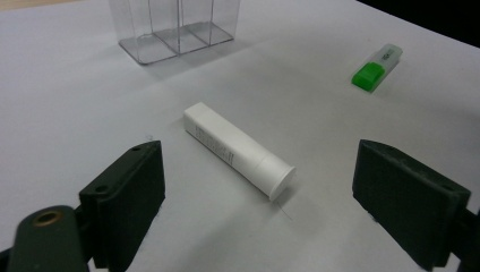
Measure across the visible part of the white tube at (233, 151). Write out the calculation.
Actual span ≈ 2.4 cm
Opposite edges: (225, 162), (247, 134)
Span in pixels = √((247 − 225)² + (162 − 134)²) = 36 px
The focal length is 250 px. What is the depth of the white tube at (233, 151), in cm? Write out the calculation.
Distance = focal length × actual span ÷ span in pixels = 250 × 2.4 ÷ 36 = 16.7 cm
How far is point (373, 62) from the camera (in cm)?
28.8
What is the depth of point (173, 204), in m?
0.151
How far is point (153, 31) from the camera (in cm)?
22.5
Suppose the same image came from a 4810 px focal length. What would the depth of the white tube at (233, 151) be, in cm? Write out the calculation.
Distance = focal length × actual span ÷ span in pixels = 4810 × 2.4 ÷ 36 = 320.7 cm
